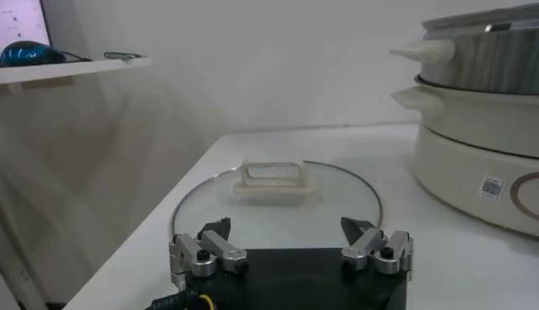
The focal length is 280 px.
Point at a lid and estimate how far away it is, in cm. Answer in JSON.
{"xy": [287, 214], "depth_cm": 36.5}
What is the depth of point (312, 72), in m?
0.666
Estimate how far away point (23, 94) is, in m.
0.767
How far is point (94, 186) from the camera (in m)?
0.858
